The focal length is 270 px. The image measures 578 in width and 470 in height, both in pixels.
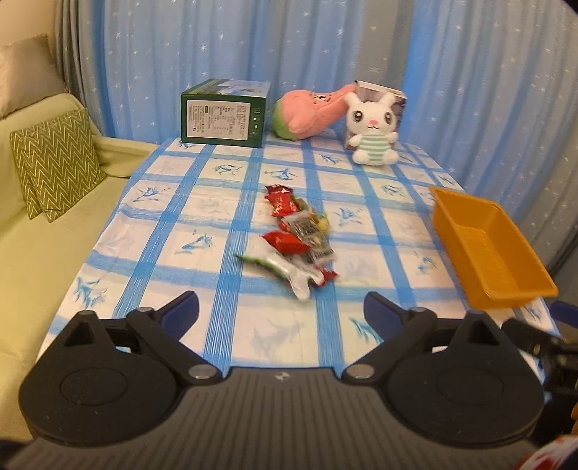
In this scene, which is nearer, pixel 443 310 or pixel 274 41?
pixel 443 310

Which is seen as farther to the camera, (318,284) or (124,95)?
(124,95)

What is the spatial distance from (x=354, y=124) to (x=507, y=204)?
2.880 feet

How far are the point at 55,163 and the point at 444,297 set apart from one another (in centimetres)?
129.1

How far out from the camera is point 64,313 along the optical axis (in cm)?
24.1

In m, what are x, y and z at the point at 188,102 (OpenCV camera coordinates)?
(-0.222, -0.298, 0.566)

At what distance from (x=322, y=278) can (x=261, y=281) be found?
0.077 metres

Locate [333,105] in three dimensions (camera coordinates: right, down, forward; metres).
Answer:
(0.137, -0.323, 0.650)

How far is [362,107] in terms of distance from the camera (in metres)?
0.589

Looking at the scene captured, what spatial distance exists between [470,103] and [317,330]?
3.068ft

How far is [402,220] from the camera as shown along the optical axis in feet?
1.583

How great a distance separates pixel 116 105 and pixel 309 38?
0.972 meters

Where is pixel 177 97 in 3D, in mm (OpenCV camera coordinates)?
(-444, -560, 998)

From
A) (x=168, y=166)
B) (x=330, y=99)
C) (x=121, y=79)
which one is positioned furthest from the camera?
(x=121, y=79)

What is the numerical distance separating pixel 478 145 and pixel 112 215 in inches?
43.74

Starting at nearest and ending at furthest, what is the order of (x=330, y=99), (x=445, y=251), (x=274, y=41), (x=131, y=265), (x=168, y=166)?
(x=131, y=265) < (x=445, y=251) < (x=168, y=166) < (x=330, y=99) < (x=274, y=41)

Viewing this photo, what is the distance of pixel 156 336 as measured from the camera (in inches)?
2.90

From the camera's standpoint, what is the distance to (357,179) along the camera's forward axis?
0.578m

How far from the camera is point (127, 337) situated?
0.080m

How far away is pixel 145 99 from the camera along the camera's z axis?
1036 mm

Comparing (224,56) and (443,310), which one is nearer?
(443,310)

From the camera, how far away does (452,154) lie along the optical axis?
0.841m

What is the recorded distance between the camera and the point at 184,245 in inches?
14.50
